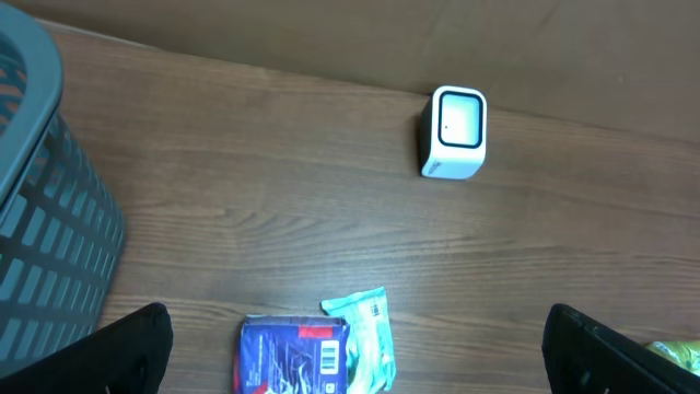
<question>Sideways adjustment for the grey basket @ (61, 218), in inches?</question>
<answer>9.3in to the left</answer>
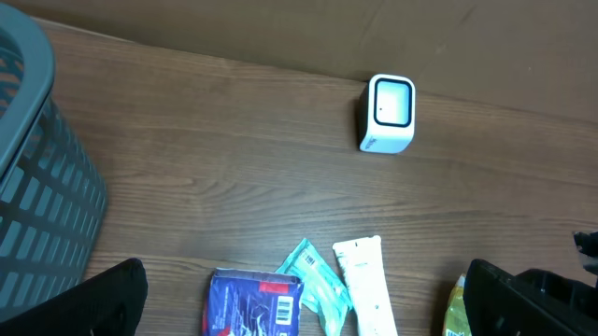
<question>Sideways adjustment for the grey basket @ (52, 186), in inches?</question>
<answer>9.0in to the left</answer>
